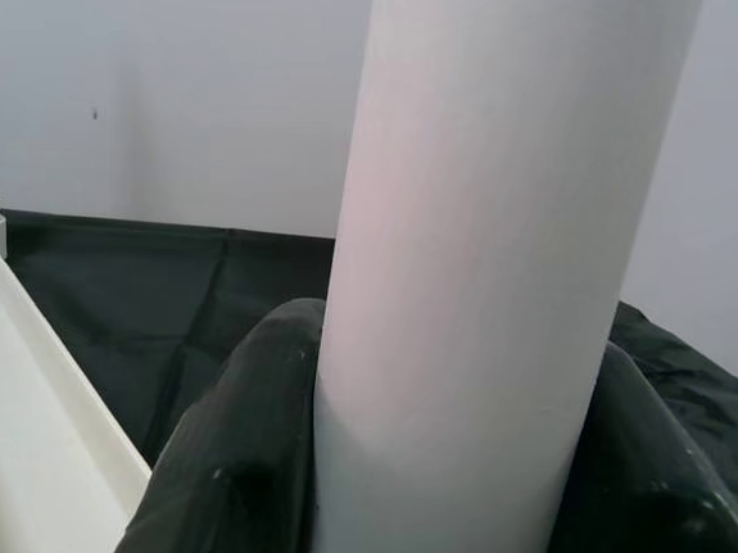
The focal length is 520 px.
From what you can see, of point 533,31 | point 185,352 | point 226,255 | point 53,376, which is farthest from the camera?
point 226,255

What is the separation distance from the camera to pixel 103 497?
248 mm

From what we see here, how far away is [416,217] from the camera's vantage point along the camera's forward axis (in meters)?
0.055

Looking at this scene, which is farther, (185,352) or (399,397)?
(185,352)

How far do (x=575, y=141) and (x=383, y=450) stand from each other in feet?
0.130

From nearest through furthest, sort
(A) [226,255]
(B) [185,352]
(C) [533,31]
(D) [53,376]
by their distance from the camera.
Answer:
(C) [533,31] < (D) [53,376] < (B) [185,352] < (A) [226,255]

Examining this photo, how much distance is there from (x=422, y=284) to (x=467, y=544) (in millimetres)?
32

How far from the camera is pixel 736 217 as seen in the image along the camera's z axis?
2.547 feet

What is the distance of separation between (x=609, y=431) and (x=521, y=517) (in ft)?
0.048

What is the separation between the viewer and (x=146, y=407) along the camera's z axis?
1.209 ft

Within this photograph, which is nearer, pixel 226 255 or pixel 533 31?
pixel 533 31

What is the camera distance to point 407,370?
0.184 feet

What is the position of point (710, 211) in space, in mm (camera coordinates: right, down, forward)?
(519, -100, 771)

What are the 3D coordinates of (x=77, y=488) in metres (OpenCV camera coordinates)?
(-0.143, 0.104, 0.253)

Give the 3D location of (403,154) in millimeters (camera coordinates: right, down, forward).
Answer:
(4, -13, 55)

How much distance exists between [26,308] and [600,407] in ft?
1.314

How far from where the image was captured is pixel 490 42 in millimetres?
52

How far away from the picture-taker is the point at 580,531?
2.41 inches

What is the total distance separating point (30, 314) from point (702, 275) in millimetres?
874

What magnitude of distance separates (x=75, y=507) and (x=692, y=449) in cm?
27.0

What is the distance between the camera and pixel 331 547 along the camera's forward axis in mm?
64

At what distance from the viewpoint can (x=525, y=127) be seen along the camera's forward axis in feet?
0.171

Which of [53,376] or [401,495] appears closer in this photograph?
[401,495]
